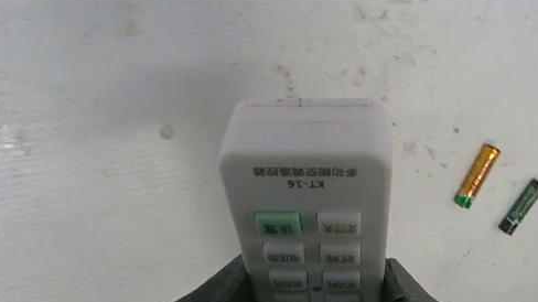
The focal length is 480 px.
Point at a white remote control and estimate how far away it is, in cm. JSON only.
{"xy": [305, 154], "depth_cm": 9.1}
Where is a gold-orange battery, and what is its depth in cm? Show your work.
Pixel: (486, 157)
Endpoints: (460, 206), (493, 145)
Span in the image = sqrt((493 - 460)^2 + (206 - 145)^2) = 69 px
Physical span: about 4.4 cm
Distance from the camera = focal length * physical span / span in the image = 480 * 4.4 / 69 = 30.6 cm
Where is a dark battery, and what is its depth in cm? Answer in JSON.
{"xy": [536, 187], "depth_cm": 33.3}
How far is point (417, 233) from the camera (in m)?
0.31
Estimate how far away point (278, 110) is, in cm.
9.9
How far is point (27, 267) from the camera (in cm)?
22.0
